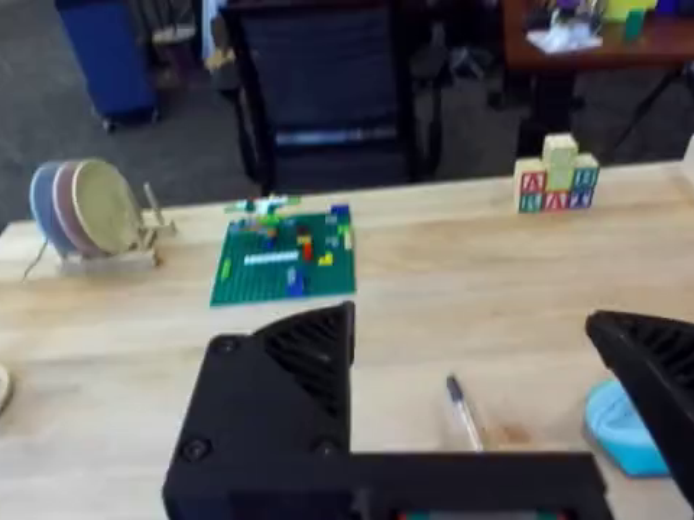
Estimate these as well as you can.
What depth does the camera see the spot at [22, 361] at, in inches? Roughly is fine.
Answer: About 21 in.
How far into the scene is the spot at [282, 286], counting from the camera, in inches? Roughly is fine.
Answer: 23 in or so.
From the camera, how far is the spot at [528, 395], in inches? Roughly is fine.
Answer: Its depth is about 18 in.
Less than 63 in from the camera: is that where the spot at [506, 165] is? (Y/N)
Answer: N
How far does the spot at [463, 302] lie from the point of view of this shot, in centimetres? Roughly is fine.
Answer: The camera is 54 cm from the spot at [463, 302].
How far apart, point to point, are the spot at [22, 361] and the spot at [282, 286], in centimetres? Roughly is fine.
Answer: About 27 cm apart.
